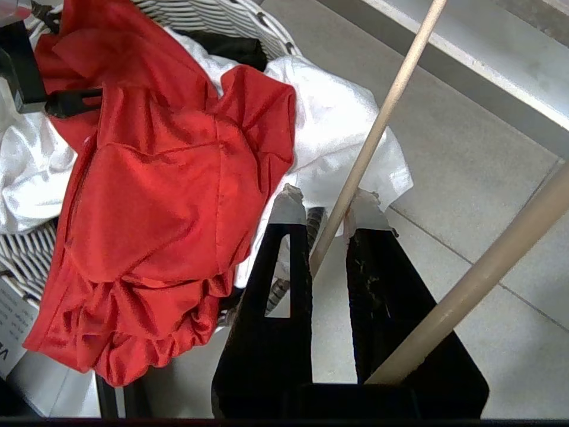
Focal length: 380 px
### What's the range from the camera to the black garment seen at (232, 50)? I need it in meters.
Around 0.400 m.

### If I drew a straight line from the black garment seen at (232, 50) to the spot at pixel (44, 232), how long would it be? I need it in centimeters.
Around 28.1 cm.

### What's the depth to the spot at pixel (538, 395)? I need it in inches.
Around 24.0 in.

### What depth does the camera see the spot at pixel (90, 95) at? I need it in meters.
Around 0.317 m.

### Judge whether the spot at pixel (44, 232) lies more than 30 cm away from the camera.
Yes.

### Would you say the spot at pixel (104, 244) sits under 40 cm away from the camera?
Yes.

